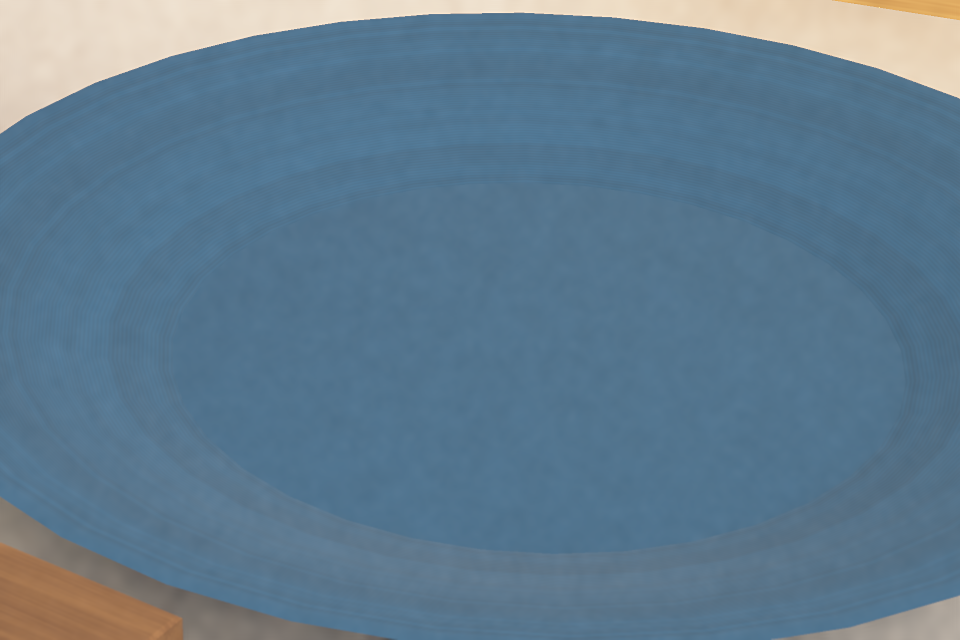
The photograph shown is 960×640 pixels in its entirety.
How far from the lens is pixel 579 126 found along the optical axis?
21.47 inches

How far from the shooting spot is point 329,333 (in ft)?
1.56

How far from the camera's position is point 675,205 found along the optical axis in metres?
0.53

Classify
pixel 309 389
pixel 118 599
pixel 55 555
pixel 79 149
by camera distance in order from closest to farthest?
pixel 118 599
pixel 55 555
pixel 309 389
pixel 79 149

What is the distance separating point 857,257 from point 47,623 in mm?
239

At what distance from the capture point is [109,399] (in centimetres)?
44.3

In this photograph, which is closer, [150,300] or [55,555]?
[55,555]

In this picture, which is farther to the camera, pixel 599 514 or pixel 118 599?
pixel 599 514

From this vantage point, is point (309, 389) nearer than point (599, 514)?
No

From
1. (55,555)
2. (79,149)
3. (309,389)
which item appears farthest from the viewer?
(79,149)

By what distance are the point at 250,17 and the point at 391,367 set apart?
7.11 inches

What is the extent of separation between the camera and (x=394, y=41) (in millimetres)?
558

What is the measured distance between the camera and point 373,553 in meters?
0.41

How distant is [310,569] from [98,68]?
0.23 metres

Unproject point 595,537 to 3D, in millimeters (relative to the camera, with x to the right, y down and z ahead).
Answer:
(19, 36, 418)

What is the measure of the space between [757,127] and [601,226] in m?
0.05

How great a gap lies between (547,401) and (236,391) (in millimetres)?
57

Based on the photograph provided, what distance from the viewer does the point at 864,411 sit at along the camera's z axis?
455mm

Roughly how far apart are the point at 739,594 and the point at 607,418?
0.07 metres

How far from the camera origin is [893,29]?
0.62 metres

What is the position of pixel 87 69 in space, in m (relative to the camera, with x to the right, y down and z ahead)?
(-0.093, -0.059, 0.589)

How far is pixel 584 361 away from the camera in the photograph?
18.44 inches

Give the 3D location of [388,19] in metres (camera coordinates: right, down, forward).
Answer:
(-0.021, -0.068, 0.564)
